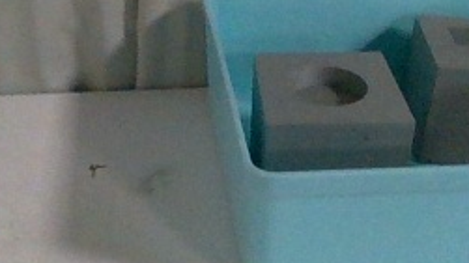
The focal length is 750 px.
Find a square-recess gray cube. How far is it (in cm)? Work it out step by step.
Position in the image: (329, 112)
Edge pixels: (254, 113), (407, 109)
Size in pixels = √((407 − 254)² + (113 − 109)²) = 153 px
Real size ≈ 9.2 cm
Distance = focal length × real size / size in pixels = 750 × 9.2 / 153 = 45.1 cm
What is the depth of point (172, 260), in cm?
47.0
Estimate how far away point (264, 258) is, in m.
0.411
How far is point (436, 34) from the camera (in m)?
0.537
